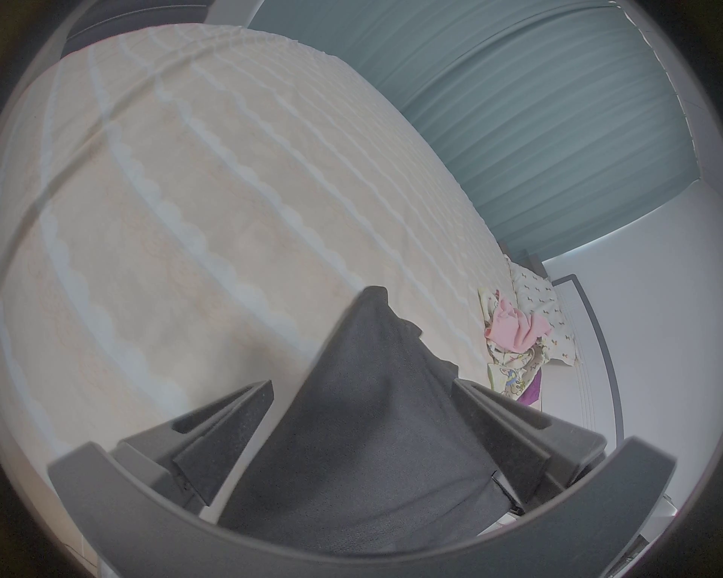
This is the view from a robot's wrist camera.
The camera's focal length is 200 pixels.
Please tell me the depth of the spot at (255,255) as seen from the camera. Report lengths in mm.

roughly 131 millimeters

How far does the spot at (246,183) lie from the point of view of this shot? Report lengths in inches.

roughly 5.6 inches

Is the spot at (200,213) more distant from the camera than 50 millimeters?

yes

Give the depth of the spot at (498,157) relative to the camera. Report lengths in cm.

roughly 101.7 centimeters

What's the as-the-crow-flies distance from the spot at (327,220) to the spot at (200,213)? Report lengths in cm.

roughly 11.4 centimeters

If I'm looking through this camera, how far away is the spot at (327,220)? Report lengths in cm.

roughly 18.9 centimeters

